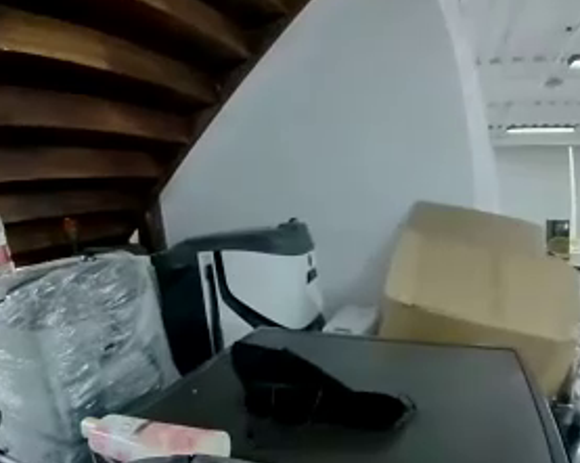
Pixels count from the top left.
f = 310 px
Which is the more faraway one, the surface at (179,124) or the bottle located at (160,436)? surface at (179,124)
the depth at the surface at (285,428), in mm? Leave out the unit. 379
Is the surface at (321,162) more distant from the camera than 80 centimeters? yes
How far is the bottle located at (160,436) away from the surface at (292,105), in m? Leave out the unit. 1.529
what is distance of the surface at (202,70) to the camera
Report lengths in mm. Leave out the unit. 1511
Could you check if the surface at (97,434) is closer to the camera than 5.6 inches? no
